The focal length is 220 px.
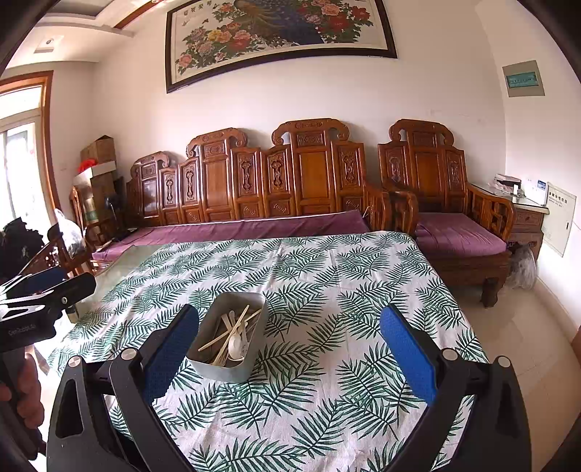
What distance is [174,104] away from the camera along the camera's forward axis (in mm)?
1412

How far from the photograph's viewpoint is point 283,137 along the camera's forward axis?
1.416 m

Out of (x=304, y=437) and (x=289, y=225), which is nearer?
(x=304, y=437)

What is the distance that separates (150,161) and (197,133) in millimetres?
533

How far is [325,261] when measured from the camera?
698mm

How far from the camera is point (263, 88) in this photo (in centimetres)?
130.6

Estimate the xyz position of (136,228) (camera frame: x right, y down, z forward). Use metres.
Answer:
(-1.419, -0.157, 1.727)

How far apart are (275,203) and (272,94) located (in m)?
0.799

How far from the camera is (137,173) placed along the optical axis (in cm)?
165.0

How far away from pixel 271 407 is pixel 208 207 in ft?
5.032

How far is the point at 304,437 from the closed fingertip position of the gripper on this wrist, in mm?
270

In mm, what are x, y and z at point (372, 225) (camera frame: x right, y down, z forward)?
(451, -105, 1150)

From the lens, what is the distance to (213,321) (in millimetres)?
462

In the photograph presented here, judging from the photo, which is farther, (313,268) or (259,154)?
(259,154)

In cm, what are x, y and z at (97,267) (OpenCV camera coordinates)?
(-152.6, 17.7, 128.4)

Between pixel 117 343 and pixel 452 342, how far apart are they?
2.576ft

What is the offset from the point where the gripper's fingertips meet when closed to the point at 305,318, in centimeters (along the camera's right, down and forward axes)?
(3.7, 12.8, 35.5)

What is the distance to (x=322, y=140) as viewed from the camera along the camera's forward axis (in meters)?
1.365

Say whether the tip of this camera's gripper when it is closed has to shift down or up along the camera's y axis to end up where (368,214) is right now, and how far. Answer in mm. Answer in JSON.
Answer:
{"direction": "up", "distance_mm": 222}

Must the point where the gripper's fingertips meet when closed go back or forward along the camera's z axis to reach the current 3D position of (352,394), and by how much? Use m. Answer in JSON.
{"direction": "forward", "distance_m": 0.169}

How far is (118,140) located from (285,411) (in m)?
2.532

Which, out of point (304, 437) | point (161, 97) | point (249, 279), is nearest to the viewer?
point (304, 437)

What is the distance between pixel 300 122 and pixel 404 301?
1.309m

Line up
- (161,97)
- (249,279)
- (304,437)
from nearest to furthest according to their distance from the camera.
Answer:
(304,437)
(249,279)
(161,97)

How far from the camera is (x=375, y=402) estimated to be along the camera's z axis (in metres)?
0.274

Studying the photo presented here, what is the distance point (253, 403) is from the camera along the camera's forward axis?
0.988ft

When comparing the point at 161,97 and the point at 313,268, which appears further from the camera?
the point at 161,97
